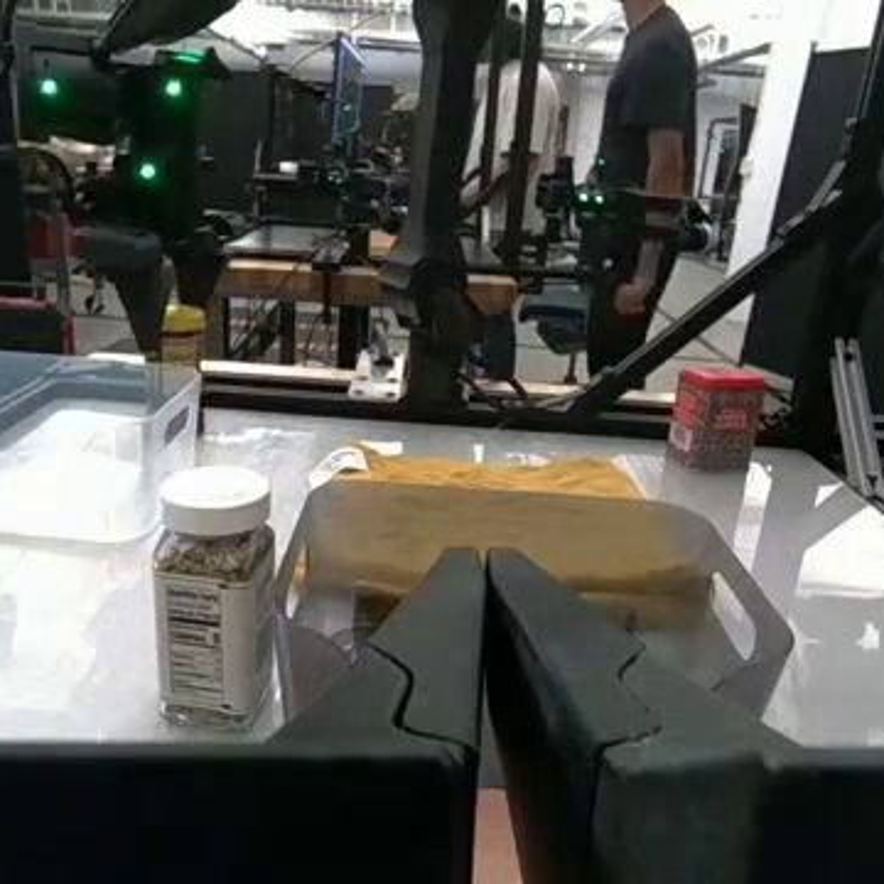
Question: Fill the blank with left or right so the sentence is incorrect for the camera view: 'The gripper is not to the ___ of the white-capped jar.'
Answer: Right

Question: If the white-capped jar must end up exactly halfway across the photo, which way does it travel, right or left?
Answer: Right

